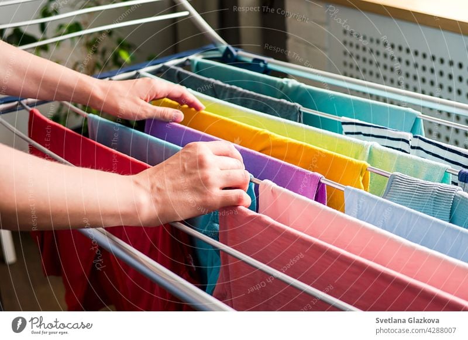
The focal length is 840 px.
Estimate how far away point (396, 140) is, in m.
1.17
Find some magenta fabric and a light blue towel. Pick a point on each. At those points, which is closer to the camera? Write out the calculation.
Magenta fabric: at (250, 161), depth ≈ 115.2 cm
Light blue towel: at (315, 99), depth ≈ 130.7 cm
Comparison: 115.2 < 130.7
Answer: magenta fabric
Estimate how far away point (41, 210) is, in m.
0.95
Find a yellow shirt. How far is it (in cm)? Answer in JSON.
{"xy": [281, 149], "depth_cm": 115.6}
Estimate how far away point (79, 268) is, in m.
1.33
